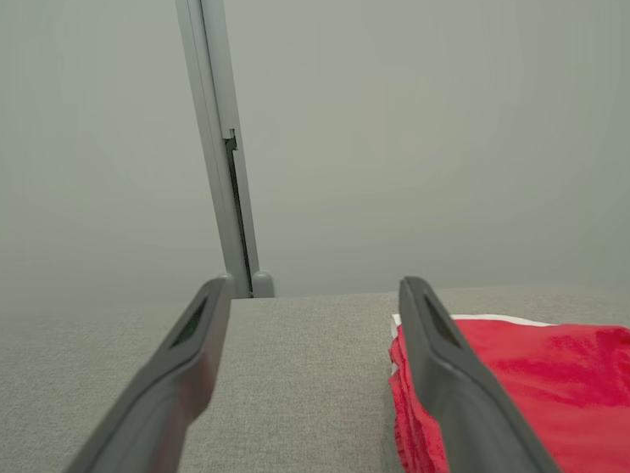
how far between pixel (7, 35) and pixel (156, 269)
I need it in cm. 45 cm
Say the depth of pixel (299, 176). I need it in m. 0.72 m
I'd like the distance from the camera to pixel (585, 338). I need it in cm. 24 cm
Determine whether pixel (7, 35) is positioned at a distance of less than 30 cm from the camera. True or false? false
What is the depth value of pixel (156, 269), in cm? 78 cm
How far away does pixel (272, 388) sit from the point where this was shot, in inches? 12 in
